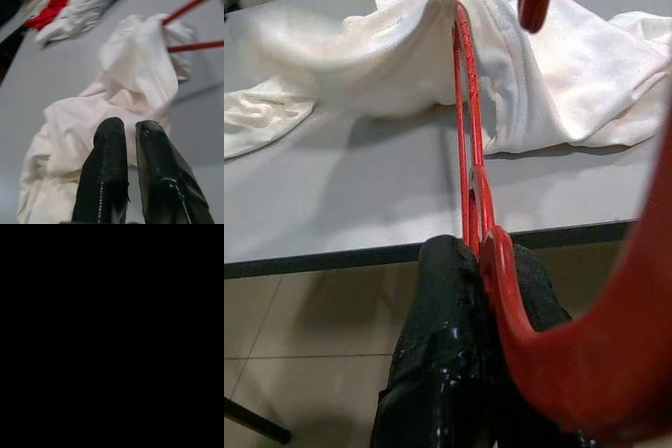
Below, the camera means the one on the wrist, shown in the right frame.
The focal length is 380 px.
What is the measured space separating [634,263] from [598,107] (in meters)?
0.190

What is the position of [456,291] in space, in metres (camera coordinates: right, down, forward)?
(0.002, 0.012, 0.066)

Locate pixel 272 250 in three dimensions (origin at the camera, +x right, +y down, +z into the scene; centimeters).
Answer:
(-11.2, 1.7, 23.9)

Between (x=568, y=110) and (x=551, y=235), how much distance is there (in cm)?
7.8

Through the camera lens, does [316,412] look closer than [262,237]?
No

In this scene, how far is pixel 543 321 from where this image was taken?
6.7 centimetres

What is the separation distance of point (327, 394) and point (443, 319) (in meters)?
0.979

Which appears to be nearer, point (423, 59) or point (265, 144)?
point (423, 59)

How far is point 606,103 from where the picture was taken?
0.213 metres

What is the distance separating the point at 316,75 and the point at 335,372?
86.4 cm

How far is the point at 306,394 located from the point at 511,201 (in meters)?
0.918

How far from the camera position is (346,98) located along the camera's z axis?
10.47 inches

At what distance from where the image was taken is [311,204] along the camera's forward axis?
0.839 feet

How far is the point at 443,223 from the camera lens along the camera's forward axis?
21.5 centimetres

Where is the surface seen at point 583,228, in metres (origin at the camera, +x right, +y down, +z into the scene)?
(0.070, 0.002, 0.193)

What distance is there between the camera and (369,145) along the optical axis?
28.6 centimetres

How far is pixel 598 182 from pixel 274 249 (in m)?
0.201

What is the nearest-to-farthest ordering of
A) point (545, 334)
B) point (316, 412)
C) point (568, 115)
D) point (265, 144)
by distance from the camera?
point (545, 334)
point (568, 115)
point (265, 144)
point (316, 412)

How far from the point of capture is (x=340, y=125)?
318 millimetres

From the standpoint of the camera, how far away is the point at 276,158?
1.011 feet

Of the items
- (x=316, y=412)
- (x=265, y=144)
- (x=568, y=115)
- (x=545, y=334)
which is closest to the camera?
(x=545, y=334)

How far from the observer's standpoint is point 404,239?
21.5 cm

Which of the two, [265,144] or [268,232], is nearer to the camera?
[268,232]
